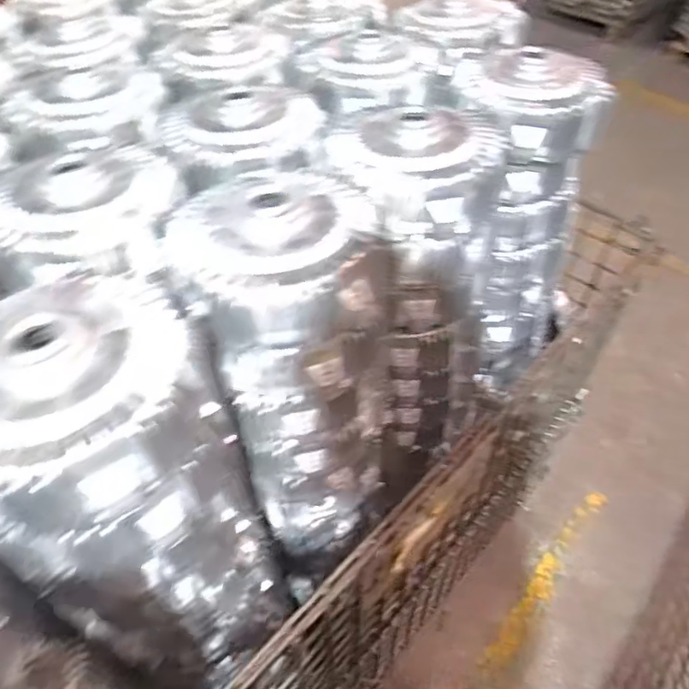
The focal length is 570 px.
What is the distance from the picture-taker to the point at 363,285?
470 mm

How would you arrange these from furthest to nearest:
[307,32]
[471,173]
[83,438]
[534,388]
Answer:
[534,388], [307,32], [471,173], [83,438]

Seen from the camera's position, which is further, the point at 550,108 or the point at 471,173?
the point at 550,108

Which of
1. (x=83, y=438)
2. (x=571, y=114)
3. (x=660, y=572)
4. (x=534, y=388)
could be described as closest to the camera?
(x=83, y=438)

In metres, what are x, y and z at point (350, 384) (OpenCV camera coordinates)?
(0.006, 0.037, 0.529)

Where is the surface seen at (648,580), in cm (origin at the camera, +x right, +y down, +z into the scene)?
(72.9, 56.5, 136.7)

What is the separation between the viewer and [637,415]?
1.682 m

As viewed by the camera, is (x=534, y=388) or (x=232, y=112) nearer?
(x=232, y=112)

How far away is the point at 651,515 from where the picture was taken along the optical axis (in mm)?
1512

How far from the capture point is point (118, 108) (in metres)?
0.651

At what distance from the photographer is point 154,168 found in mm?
561

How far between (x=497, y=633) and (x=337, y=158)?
1177 mm

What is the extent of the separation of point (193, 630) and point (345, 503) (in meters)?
0.232

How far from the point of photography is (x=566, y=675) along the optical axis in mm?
1248

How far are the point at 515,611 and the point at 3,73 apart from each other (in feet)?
4.631

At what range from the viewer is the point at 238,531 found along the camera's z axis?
557mm

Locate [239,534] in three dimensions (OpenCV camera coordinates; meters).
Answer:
(-0.105, 0.191, 0.572)

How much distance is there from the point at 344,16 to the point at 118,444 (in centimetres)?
73.2

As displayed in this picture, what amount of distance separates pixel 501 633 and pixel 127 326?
1240 mm

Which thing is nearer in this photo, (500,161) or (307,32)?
(500,161)

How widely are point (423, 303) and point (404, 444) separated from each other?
271mm

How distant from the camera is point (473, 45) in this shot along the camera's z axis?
769 millimetres

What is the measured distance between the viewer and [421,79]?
2.292ft
